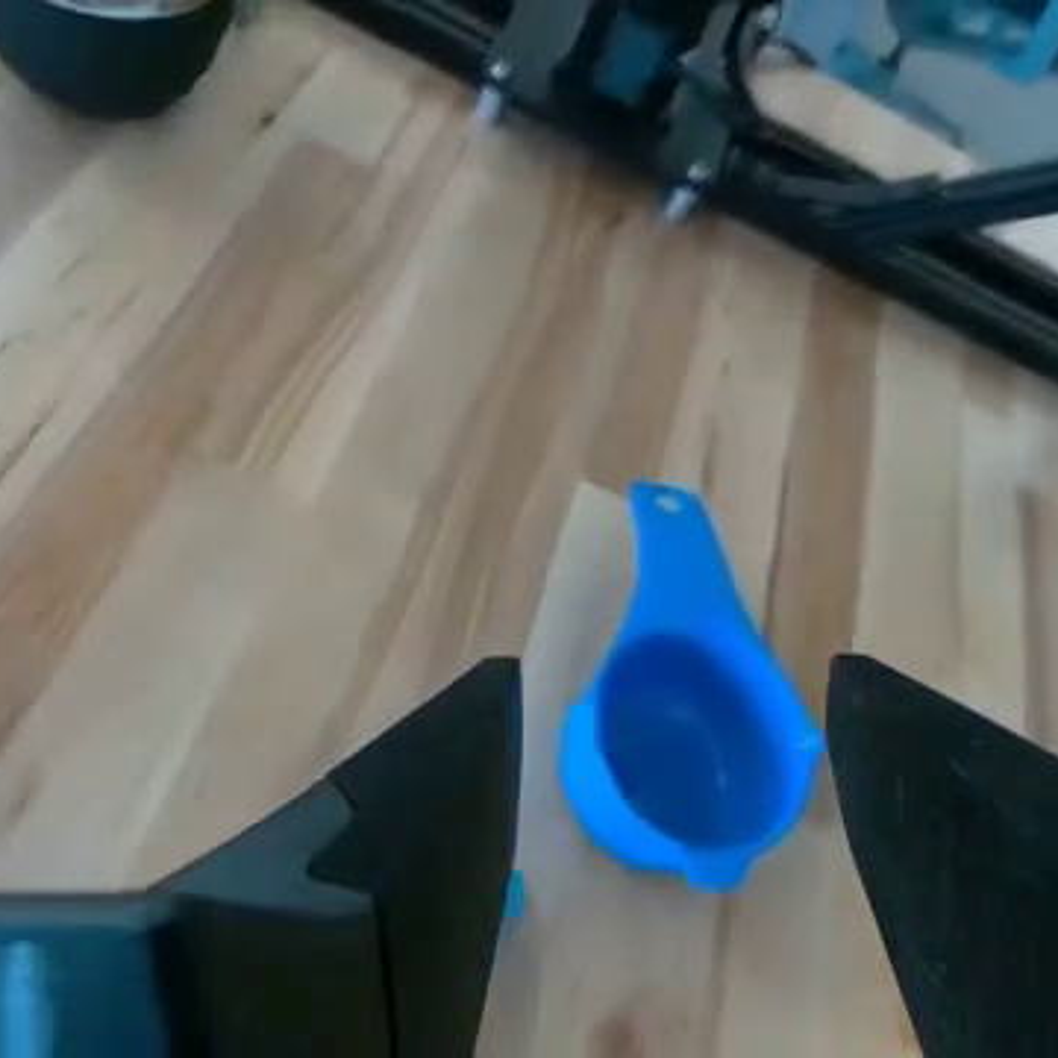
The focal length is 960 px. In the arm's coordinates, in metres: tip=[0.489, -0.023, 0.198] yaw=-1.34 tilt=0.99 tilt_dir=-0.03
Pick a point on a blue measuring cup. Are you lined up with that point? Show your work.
Blue measuring cup: at (689, 736)
Going straight down, the gripper lands at: (372, 983)
Offset right in the image ≈ 0.095 m
Offset up in the image ≈ 0.081 m
Image right, in the arm's axes = (cos(yaw), sin(yaw)) = (cos(-1.34), sin(-1.34)) = (0.229, -0.973)
Image up, in the arm's axes = (-sin(yaw), cos(yaw)) = (0.973, 0.229)
Move = offset right · image right + offset up · image up = 0.095 · (0.229, -0.973) + 0.081 · (0.973, 0.229) = (0.101, -0.074) m
New position = tip + move = (0.489, -0.023) + (0.101, -0.074) = (0.590, -0.097) m
Distance to move = √(0.101² + (-0.074)²) = 0.125 m
Lined up (within 0.02 m)? 0.125 ≥ 0.02, so no
